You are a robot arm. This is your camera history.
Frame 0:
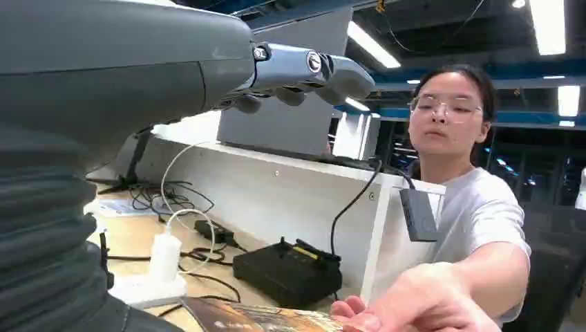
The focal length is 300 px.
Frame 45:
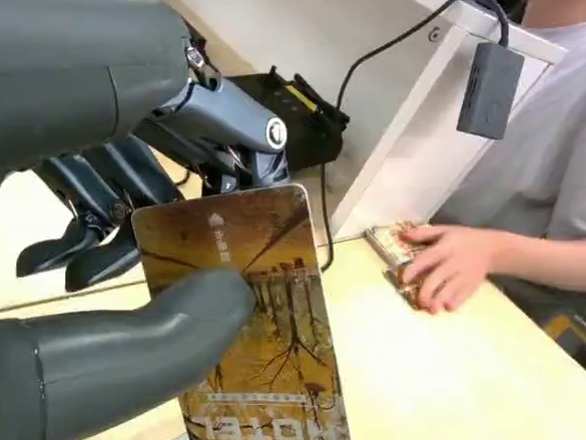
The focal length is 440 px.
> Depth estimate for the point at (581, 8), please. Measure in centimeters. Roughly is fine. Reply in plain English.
60 centimetres.
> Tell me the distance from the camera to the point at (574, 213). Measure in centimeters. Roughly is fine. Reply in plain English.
About 61 centimetres from the camera.
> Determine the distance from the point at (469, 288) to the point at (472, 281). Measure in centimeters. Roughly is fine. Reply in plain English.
1 centimetre
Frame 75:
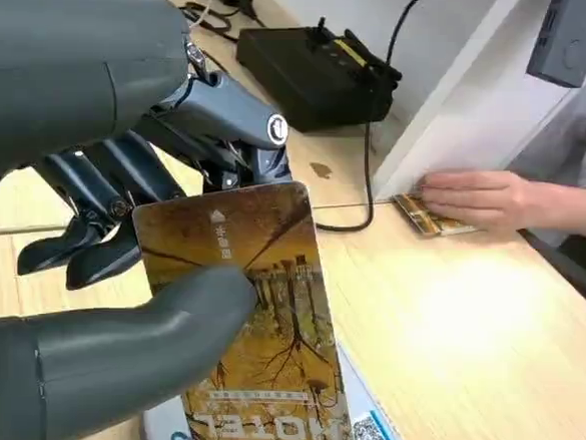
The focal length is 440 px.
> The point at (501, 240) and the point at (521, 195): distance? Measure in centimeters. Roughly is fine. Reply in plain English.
Straight line: 9 centimetres.
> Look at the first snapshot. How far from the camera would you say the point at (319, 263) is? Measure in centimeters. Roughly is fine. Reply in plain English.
Approximately 63 centimetres.
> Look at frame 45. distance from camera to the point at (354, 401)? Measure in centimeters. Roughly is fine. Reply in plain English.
Roughly 37 centimetres.
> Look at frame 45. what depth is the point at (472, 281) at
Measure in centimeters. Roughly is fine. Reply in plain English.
Around 54 centimetres.
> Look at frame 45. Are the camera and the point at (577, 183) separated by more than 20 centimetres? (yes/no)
Yes.
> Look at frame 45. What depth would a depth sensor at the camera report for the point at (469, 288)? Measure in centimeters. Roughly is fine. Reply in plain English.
54 centimetres or so.
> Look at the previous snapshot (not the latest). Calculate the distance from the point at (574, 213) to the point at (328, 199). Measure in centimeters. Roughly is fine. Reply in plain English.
32 centimetres or so.
